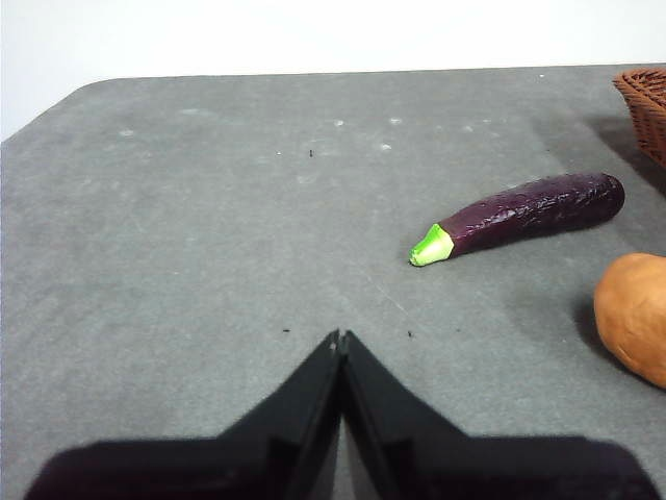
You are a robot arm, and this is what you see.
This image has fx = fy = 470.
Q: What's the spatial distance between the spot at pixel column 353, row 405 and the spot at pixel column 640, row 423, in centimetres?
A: 19.6
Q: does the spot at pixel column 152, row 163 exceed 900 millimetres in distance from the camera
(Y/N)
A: N
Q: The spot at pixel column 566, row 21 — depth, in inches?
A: 26.2
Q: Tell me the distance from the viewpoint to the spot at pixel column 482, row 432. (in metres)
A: 0.225
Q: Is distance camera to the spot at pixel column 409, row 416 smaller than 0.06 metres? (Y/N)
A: N
